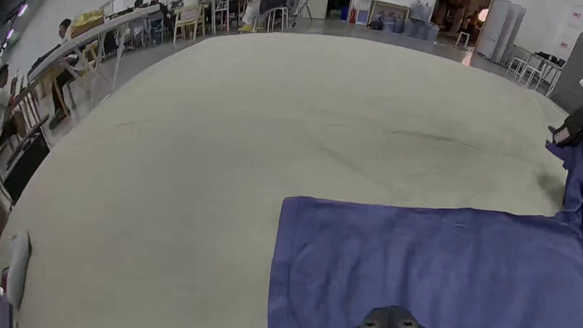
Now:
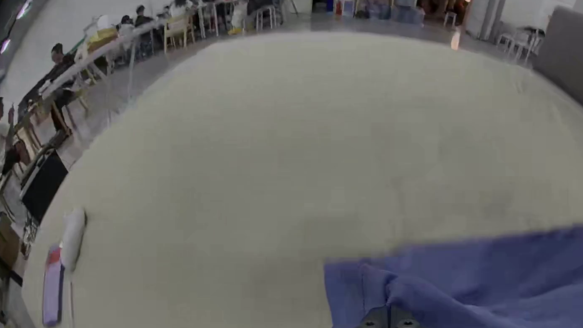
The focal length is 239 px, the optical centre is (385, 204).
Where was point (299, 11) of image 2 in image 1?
[313, 16]
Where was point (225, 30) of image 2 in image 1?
[236, 27]
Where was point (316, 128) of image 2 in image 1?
[283, 162]
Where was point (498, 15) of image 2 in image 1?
[512, 38]
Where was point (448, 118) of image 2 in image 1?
[469, 158]
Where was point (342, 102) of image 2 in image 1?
[328, 124]
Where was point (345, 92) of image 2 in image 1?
[335, 109]
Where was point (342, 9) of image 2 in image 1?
[356, 18]
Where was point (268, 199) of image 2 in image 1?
[192, 284]
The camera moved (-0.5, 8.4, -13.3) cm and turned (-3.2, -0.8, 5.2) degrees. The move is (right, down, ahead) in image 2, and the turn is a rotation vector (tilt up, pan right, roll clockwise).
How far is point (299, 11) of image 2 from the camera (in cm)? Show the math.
Same point in image 1: (313, 16)
Lens distortion: too large to triangulate
Depth by eye ≈ 477.4 cm
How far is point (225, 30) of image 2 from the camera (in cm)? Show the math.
Same point in image 1: (236, 27)
Lens distortion: too large to triangulate
Depth by eye ≈ 326.0 cm
